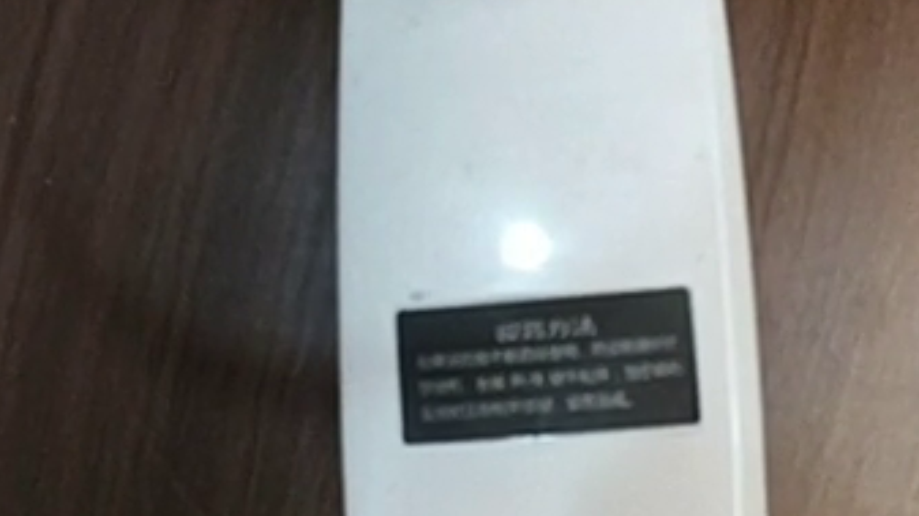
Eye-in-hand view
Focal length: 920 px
Width-wise, the black label comes in at 1.6 cm.
The true length of the black label, not its pixel size, is 3.6 cm.
The black label is at a depth of 11.1 cm.
